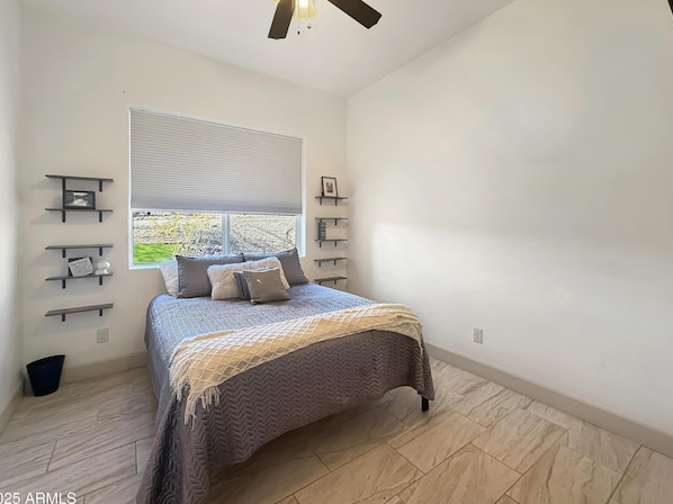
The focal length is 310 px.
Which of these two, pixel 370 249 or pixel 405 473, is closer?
pixel 405 473

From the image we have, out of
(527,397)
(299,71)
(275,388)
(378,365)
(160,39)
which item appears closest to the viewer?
(275,388)

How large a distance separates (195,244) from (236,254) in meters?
0.47

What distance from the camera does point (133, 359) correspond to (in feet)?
9.11

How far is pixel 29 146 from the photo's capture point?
7.89ft

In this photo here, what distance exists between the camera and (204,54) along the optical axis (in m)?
3.01

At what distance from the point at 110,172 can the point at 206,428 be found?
2.36 meters

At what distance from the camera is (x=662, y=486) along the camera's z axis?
1457mm

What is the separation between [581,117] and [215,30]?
9.24 feet

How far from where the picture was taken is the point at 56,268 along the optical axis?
98.6 inches

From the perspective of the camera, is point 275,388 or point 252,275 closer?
point 275,388

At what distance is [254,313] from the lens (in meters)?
2.18

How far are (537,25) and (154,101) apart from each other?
121 inches

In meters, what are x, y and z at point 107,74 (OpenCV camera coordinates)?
(-1.88, -1.45, 2.64)

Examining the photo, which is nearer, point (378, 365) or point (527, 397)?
point (378, 365)

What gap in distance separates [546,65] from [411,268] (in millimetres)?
1916

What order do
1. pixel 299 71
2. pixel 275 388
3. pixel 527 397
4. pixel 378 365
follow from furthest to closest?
pixel 299 71, pixel 527 397, pixel 378 365, pixel 275 388

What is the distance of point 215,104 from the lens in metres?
3.11

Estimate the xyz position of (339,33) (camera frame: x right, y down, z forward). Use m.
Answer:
(0.03, -1.83, 2.64)

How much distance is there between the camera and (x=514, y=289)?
7.71ft

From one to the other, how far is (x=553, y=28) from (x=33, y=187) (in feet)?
12.7

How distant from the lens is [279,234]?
370cm

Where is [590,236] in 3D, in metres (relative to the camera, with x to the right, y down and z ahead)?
(1.61, -0.10, 1.95)
